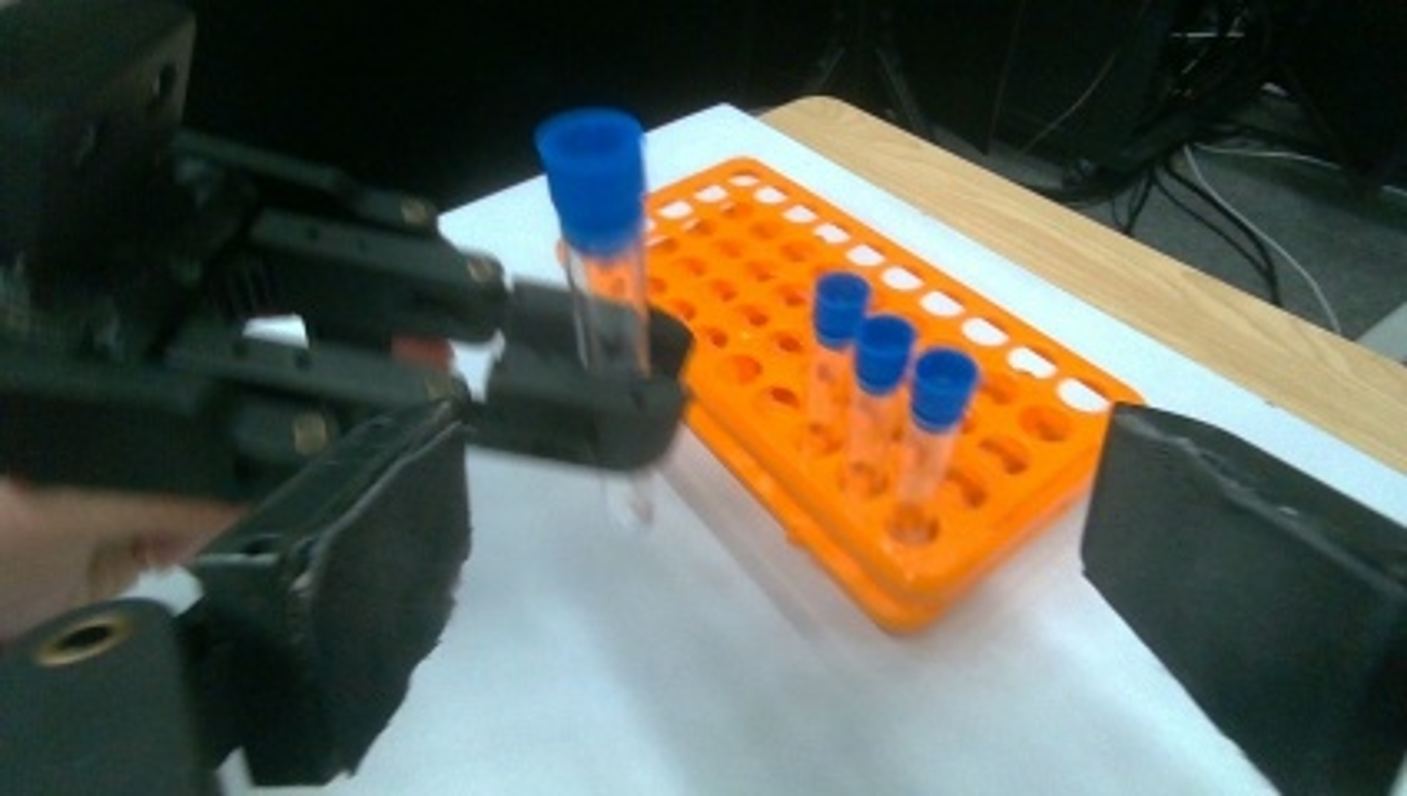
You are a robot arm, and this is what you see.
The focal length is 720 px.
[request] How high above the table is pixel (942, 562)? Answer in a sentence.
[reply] Its height is 5 cm.
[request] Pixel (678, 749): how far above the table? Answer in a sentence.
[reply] It's 0 cm up.
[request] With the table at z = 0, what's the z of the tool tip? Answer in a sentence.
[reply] The drop is 16 cm.
